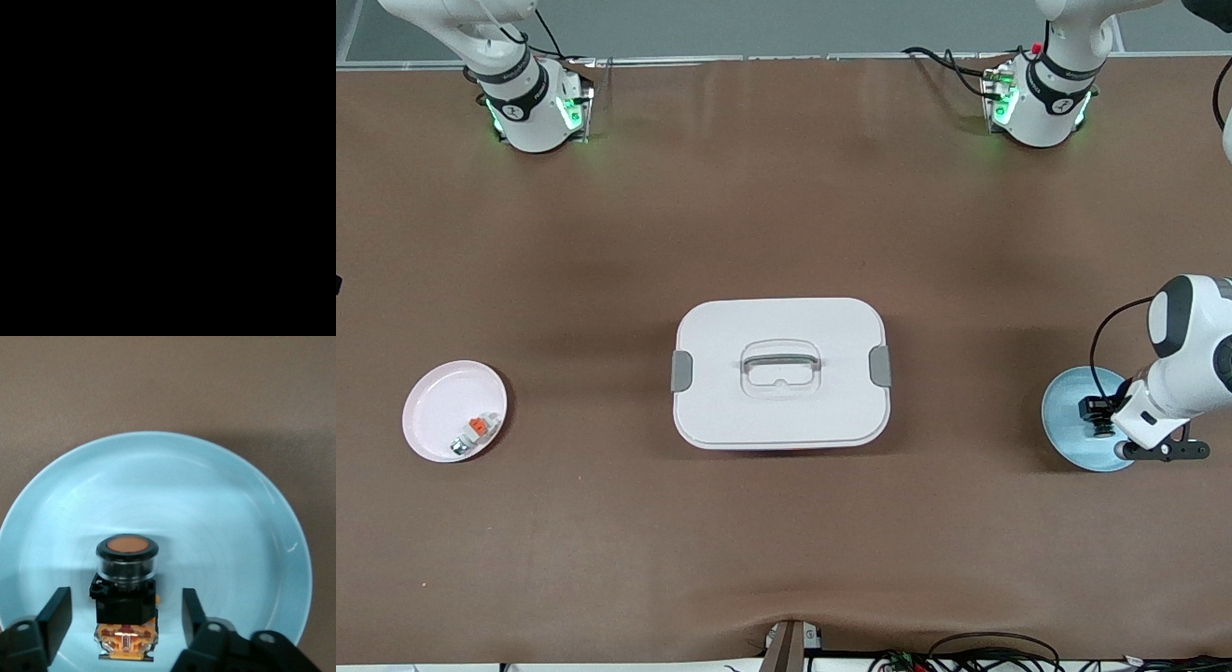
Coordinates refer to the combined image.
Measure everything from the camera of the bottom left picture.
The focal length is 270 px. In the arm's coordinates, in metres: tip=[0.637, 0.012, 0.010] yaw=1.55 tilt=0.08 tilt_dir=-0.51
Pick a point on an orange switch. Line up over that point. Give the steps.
Orange switch: at (125, 577)
Spot straight below the gripper: (125, 609)
Error right in the picture ≈ 0.002 m
Error up in the picture ≈ 0.029 m
Picture right, in the arm's axes = (cos(yaw), sin(yaw)) = (cos(1.55), sin(1.55)) = (0.021, 1.000)
Picture up, in the arm's axes = (-sin(yaw), cos(yaw)) = (-1.000, 0.021)
Move = error right × picture right + error up × picture up = 0.002 × (0.021, 1.000) + 0.029 × (-1.000, 0.021) = (-0.029, 0.003) m
New position = tip + move = (0.637, 0.012) + (-0.029, 0.003) = (0.608, 0.015) m
Distance to move = √((-0.029)² + 0.003²) = 0.029 m
Already lined up (within 0.02 m)? 0.029 ≥ 0.02, so no
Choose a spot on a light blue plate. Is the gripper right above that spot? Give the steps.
Light blue plate: at (197, 497)
Spot straight below the gripper: (125, 609)
Error right in the picture ≈ 0.043 m
Error up in the picture ≈ 0.068 m
Picture right, in the arm's axes = (cos(yaw), sin(yaw)) = (cos(1.55), sin(1.55)) = (0.021, 1.000)
Picture up, in the arm's axes = (-sin(yaw), cos(yaw)) = (-1.000, 0.021)
Move = error right × picture right + error up × picture up = 0.043 × (0.021, 1.000) + 0.068 × (-1.000, 0.021) = (-0.067, 0.044) m
New position = tip + move = (0.637, 0.012) + (-0.067, 0.044) = (0.570, 0.056) m
Distance to move = √((-0.067)² + 0.044²) = 0.080 m
Lined up (within 0.02 m)? 0.080 ≥ 0.02, so no
